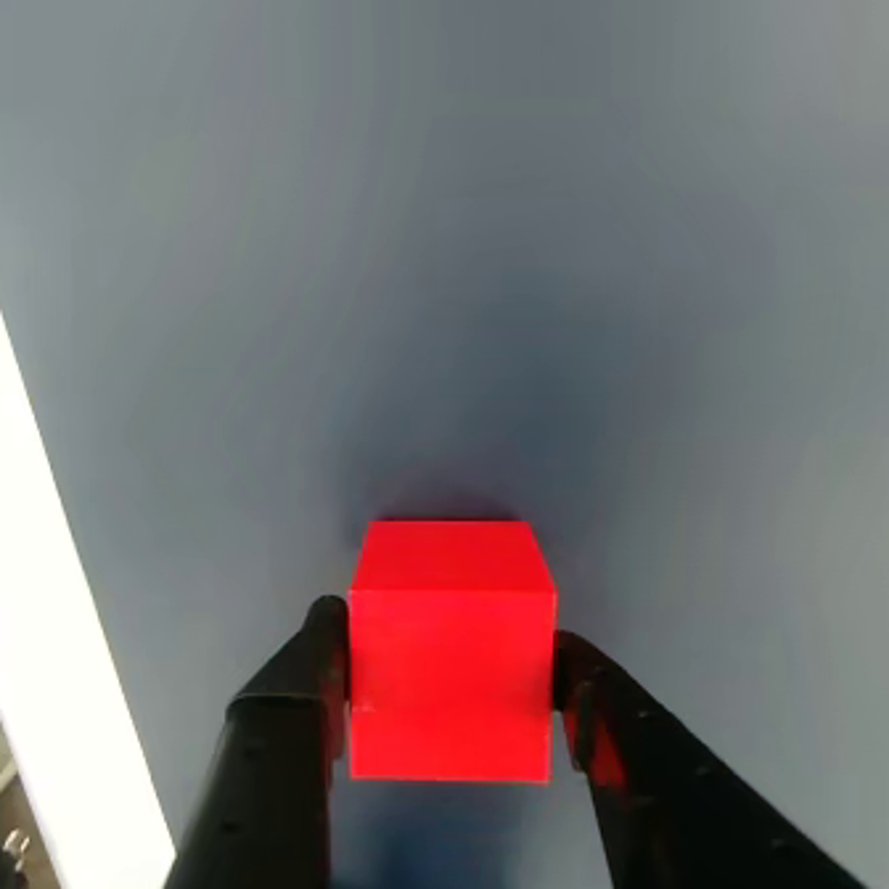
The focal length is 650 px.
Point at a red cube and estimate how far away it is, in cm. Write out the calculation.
Location: (451, 599)
Edge pixels: (350, 652), (551, 652)
Apparent size = 551 − 350 = 201 px
Real size ≈ 3.6 cm
Depth = focal length × real size ÷ apparent size = 650 × 3.6 ÷ 201 = 11.6 cm
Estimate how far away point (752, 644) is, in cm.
15.9
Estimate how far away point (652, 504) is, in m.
0.153
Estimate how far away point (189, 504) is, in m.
0.155
